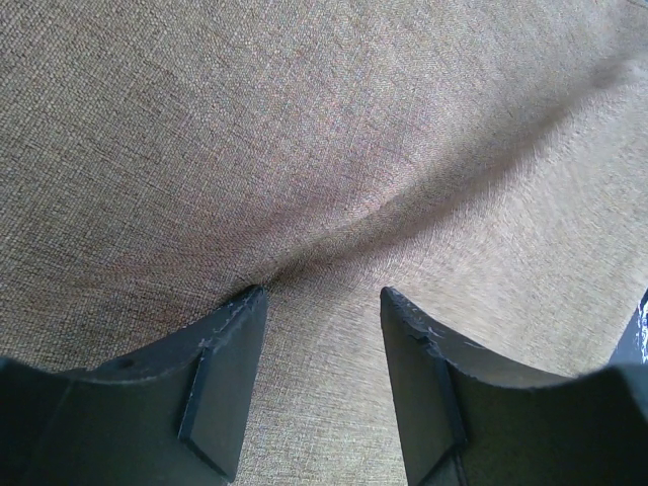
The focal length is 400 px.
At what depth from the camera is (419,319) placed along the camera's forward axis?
0.11 meters

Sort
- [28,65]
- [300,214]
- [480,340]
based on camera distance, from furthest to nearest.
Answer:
[480,340] > [300,214] > [28,65]

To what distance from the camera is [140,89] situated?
12.7 centimetres

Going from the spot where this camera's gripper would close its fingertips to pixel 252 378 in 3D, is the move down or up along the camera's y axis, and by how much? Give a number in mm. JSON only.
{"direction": "down", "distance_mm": 28}

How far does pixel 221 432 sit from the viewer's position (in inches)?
3.82

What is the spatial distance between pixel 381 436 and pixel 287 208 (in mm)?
124

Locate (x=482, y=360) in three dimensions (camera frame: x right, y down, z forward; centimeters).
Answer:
(3.3, 2.4, 8.3)

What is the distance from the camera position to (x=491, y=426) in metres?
0.06

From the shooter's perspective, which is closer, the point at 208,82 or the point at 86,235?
the point at 86,235

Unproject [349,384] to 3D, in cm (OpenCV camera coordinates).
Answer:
(1.1, 6.3, 18.2)

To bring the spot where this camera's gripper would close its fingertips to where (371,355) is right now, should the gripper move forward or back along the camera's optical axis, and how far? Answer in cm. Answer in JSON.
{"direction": "forward", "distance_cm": 4.0}

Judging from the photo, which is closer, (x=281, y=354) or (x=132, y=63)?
(x=132, y=63)

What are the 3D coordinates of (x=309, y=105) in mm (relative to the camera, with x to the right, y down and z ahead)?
(-7, -59, 165)

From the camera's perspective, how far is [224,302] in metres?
0.14

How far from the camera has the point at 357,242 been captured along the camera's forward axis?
0.596 ft

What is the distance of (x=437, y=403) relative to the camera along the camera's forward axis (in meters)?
0.08

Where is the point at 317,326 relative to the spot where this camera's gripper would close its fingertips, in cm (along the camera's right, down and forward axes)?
(-0.2, 1.5, 2.1)

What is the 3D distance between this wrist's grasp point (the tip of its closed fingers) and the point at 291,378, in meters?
0.04

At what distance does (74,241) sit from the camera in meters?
0.12

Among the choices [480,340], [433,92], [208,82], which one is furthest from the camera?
[480,340]

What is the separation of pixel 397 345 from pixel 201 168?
90 millimetres

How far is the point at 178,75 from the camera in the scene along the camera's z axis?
134 mm

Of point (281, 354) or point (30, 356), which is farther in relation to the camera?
point (281, 354)

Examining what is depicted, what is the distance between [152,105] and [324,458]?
15.8 cm

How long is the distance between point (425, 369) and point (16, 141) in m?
0.12

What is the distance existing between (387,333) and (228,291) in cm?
6.0

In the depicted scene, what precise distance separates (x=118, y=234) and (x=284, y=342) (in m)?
0.07
